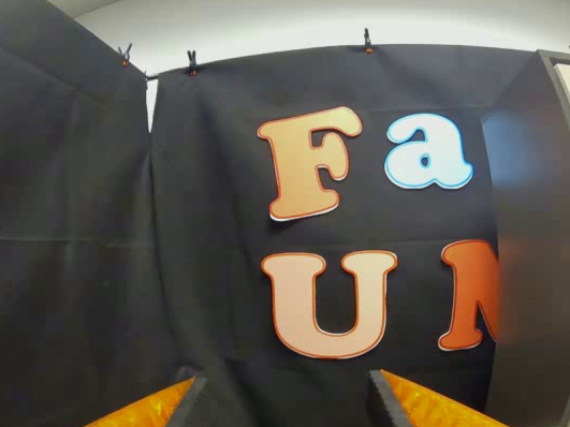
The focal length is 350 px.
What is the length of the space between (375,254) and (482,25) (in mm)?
1487

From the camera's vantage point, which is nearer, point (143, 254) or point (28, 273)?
point (28, 273)

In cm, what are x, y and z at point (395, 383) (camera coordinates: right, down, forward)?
(4.8, 8.3, 12.6)

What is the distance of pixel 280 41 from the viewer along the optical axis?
1.12m

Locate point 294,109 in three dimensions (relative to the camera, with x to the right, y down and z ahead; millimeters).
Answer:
(29, -352, 983)

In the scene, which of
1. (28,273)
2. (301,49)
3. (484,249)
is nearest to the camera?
(28,273)

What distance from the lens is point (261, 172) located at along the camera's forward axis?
0.95 m

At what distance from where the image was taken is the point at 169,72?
1084mm

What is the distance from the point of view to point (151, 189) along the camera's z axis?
0.96 meters

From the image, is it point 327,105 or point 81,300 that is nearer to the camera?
point 81,300

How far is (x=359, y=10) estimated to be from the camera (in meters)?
1.42

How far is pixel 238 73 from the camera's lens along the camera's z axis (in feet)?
3.45

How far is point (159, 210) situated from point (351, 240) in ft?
1.79

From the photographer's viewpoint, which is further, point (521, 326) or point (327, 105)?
point (327, 105)

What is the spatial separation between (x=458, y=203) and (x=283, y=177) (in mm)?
477

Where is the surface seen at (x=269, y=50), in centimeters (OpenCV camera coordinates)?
(-5.3, -65.9, 109.8)

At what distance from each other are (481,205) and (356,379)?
2.013ft

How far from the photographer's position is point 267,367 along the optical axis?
0.88 meters

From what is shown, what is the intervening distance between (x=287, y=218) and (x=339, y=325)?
0.35 meters

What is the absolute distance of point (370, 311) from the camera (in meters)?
0.81

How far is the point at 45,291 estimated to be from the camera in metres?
0.52

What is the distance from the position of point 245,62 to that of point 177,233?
67.8cm

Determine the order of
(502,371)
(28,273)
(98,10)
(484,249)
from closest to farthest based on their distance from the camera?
1. (28,273)
2. (502,371)
3. (484,249)
4. (98,10)
